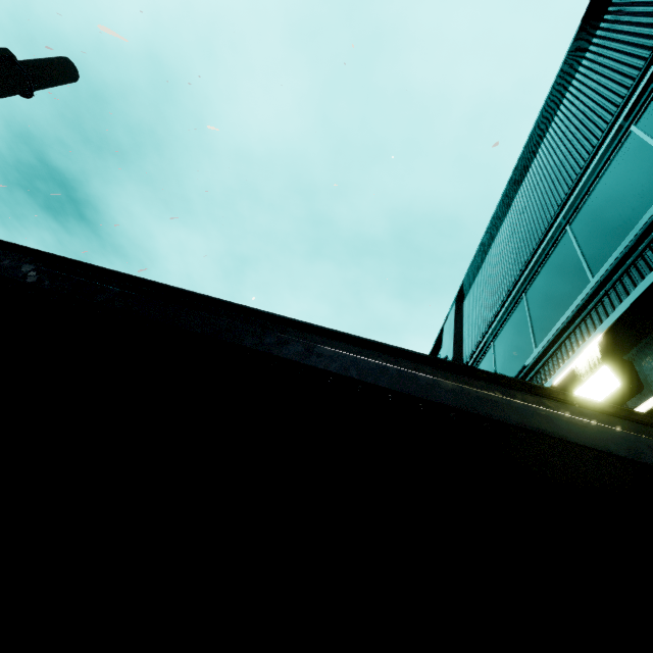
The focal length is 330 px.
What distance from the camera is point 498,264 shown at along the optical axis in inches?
255

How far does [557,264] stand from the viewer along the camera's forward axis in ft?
14.3

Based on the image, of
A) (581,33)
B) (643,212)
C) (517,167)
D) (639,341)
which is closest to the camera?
(639,341)

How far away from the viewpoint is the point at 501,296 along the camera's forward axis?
5.82 metres

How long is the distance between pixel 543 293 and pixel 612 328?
229 cm

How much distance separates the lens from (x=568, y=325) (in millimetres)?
3475

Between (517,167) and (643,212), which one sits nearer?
(643,212)

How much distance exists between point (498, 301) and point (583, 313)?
270 centimetres

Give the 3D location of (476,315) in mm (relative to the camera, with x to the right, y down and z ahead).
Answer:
(3239, -231, 7027)

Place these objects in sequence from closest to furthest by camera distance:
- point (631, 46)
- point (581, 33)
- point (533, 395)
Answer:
1. point (533, 395)
2. point (631, 46)
3. point (581, 33)

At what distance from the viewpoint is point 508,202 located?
6.64m

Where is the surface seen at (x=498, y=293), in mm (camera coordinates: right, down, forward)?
(3174, -612, 6027)

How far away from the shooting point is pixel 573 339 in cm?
332

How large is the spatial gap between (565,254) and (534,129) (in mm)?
3023

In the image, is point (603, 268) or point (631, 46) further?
point (631, 46)

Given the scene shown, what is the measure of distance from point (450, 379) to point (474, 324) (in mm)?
6357

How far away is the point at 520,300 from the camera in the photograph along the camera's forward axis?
17.1ft

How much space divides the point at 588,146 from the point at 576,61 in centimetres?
212

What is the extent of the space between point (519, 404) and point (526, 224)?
5.51 m

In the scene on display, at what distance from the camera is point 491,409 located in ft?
3.65

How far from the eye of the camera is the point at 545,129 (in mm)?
5695

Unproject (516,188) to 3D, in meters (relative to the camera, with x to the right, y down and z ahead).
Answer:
(3.75, -2.72, 6.43)
